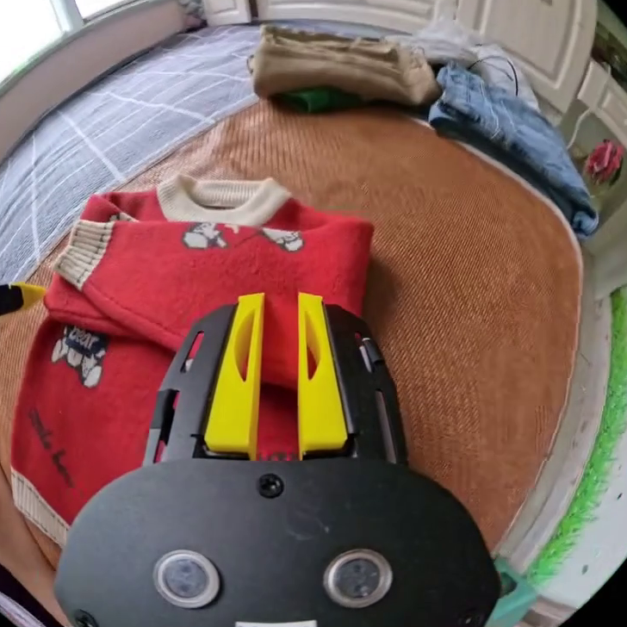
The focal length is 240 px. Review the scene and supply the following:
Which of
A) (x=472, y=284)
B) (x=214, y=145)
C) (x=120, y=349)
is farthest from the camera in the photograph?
(x=214, y=145)

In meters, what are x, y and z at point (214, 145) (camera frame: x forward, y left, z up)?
(0.285, 0.141, 0.247)

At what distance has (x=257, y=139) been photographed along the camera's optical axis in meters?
0.291

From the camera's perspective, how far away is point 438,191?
25.8cm

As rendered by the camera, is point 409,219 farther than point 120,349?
Yes

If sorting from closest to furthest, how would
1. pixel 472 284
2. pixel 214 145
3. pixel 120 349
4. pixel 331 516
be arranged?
pixel 331 516 < pixel 120 349 < pixel 472 284 < pixel 214 145

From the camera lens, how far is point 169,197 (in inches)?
8.38

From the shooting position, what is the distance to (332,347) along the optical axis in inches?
3.56

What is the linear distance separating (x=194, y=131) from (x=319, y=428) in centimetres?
45.9

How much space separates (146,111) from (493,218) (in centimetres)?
71.1

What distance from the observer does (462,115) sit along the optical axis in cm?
25.6

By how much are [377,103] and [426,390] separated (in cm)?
46.0

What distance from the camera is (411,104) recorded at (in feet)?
1.008

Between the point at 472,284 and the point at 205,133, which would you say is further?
the point at 205,133

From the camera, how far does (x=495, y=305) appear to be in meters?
0.210

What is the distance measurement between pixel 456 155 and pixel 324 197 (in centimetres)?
24.2

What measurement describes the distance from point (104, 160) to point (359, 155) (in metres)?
0.458

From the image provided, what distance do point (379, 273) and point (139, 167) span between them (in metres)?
0.388

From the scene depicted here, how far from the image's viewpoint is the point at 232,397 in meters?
0.070

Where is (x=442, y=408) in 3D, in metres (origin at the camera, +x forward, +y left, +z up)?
(0.177, -0.107, -0.078)

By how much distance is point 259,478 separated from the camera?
1.84 inches

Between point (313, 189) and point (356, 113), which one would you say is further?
point (356, 113)

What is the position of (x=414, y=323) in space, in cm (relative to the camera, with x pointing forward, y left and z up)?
(20.2, -8.8, -0.9)
